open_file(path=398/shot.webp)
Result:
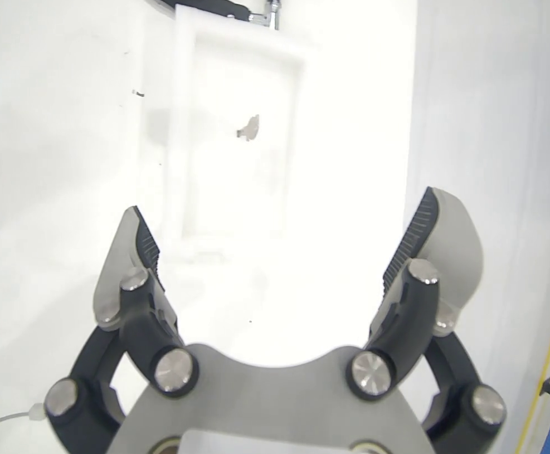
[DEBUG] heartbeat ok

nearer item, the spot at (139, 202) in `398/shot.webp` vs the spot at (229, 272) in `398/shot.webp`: spot at (139, 202) in `398/shot.webp`
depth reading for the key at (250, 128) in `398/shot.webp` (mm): 300
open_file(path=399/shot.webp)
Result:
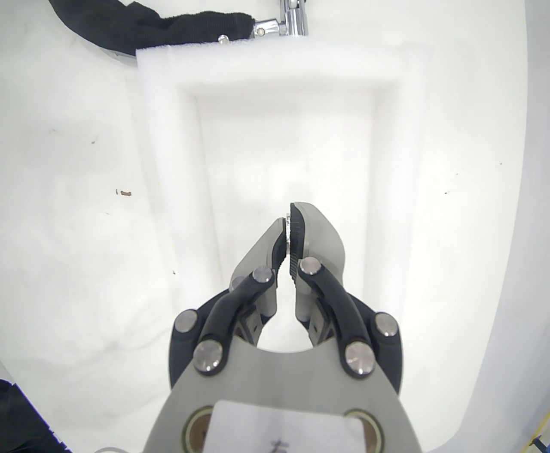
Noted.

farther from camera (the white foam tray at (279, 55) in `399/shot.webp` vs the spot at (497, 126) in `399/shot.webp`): spot at (497, 126) in `399/shot.webp`
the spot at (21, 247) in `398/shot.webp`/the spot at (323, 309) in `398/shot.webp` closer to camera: spot at (21, 247) in `398/shot.webp`
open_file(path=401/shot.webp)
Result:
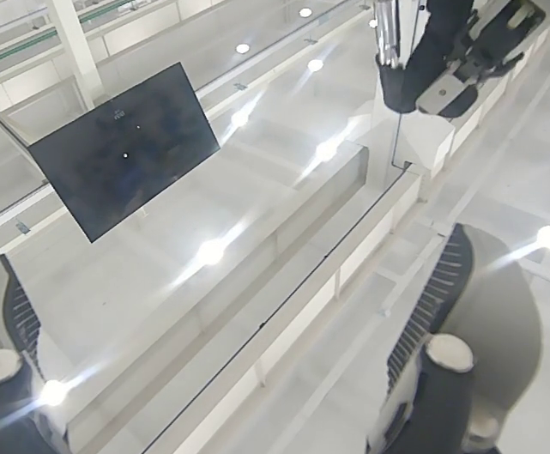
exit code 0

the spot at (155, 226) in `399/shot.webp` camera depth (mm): 163
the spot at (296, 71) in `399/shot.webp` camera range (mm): 130
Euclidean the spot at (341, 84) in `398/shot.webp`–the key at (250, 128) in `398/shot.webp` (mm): 144
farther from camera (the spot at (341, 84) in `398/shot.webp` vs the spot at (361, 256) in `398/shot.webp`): spot at (361, 256) in `398/shot.webp`
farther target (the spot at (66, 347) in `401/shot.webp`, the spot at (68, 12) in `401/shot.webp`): spot at (66, 347) in `401/shot.webp`
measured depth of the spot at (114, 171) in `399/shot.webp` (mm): 148
